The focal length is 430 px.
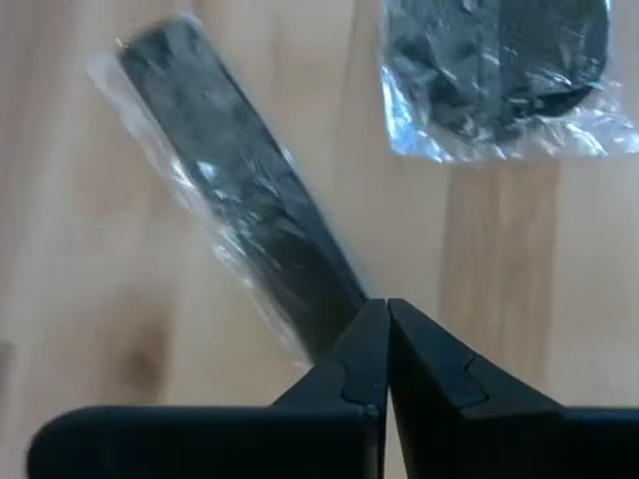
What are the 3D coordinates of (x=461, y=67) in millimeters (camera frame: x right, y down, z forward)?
(51, -62, 152)

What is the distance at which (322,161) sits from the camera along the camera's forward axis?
150 millimetres

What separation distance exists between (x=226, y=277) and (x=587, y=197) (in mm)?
141

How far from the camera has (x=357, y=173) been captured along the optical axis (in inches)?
5.95

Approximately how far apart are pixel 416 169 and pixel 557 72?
0.067m

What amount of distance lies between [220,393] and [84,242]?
0.063 metres

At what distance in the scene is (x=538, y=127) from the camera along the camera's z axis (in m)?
0.158

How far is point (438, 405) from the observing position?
0.063 m

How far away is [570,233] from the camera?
0.160m

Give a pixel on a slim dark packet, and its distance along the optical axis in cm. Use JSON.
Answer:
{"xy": [224, 185], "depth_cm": 14.4}

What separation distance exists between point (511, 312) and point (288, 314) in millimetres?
82

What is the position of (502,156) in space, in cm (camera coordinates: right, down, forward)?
(6.9, -3.2, 15.8)

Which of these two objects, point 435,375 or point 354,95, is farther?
point 354,95

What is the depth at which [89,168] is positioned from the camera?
0.140 meters

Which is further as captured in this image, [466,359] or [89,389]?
[89,389]

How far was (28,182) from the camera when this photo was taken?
0.137 m

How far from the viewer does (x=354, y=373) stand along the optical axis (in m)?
0.066

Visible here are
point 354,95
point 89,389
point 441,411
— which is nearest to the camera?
point 441,411
